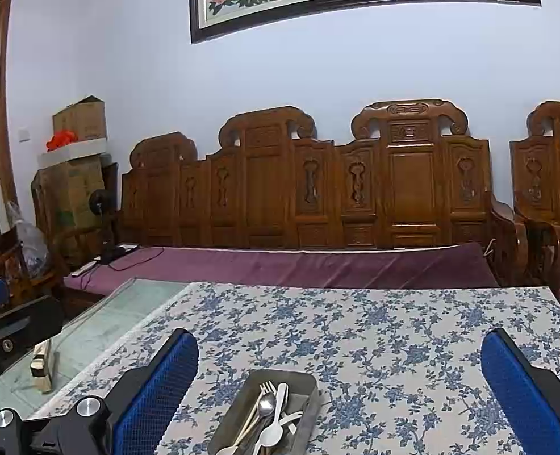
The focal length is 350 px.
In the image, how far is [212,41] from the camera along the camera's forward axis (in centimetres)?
170.9

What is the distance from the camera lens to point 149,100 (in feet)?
6.46

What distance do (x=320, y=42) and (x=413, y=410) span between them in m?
1.56

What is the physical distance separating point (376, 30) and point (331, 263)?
42.30 inches

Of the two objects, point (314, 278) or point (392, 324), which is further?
point (314, 278)

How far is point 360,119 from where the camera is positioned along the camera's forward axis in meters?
1.50

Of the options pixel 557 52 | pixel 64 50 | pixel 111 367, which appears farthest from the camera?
pixel 64 50

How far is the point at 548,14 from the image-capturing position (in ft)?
3.33

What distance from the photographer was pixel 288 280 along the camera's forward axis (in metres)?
1.29

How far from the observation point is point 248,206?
69.30 inches

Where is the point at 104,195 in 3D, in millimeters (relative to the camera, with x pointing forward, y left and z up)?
(1915, 1062, 195)

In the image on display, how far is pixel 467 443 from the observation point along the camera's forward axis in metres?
0.38

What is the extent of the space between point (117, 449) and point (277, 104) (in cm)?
173.1

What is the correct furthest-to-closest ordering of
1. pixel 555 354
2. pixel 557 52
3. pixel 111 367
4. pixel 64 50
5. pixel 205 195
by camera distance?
pixel 64 50 → pixel 205 195 → pixel 557 52 → pixel 111 367 → pixel 555 354

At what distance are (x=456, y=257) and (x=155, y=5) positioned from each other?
2192 millimetres

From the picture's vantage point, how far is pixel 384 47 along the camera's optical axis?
139.0 cm

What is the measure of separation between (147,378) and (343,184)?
1529 millimetres

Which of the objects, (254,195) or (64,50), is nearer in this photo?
(254,195)

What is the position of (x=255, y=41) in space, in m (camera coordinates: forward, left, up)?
(1.618, 0.158, 0.950)

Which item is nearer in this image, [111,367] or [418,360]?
[418,360]

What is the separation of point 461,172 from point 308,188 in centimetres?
70.0

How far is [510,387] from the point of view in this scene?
7.8 cm

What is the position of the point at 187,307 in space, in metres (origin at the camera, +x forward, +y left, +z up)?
(0.959, 0.268, -0.224)
